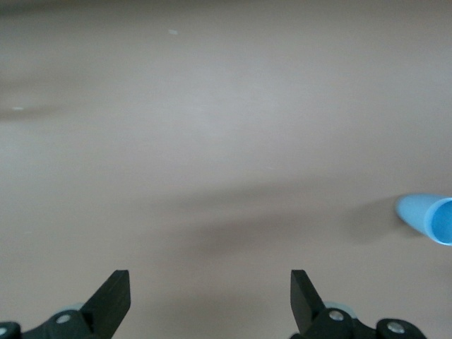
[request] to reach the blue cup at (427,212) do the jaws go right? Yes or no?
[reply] Yes
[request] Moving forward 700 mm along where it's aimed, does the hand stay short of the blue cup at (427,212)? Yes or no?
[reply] No
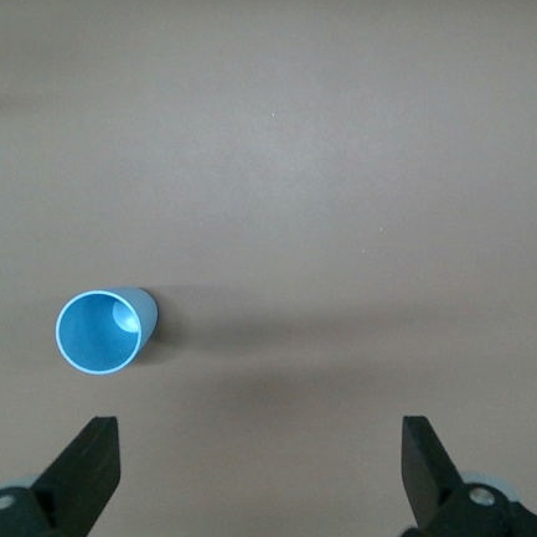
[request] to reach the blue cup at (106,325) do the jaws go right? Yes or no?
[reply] No
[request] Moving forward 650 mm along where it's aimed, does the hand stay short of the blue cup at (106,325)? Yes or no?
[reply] No
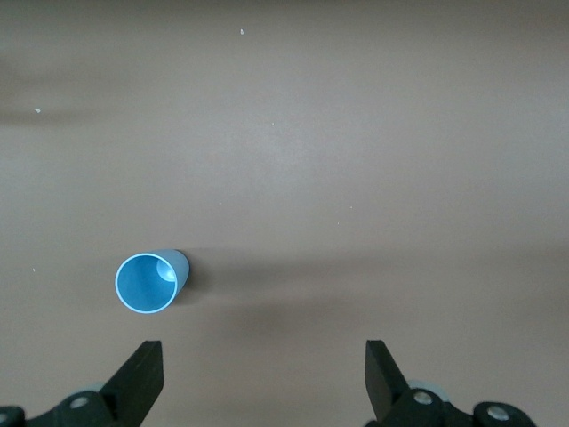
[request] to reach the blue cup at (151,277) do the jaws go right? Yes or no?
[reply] No
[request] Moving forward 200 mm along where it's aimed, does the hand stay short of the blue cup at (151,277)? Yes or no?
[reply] Yes
